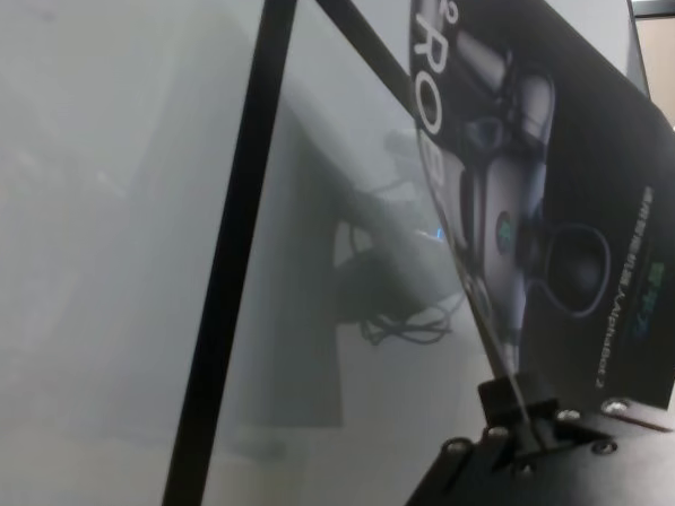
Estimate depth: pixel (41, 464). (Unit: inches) 4.2
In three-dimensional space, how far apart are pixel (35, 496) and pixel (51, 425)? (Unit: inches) 0.7
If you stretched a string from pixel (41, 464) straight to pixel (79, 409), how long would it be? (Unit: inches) 0.6
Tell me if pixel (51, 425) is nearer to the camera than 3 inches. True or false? false
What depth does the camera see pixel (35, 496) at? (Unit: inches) 4.2
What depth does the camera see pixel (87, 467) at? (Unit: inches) 4.5
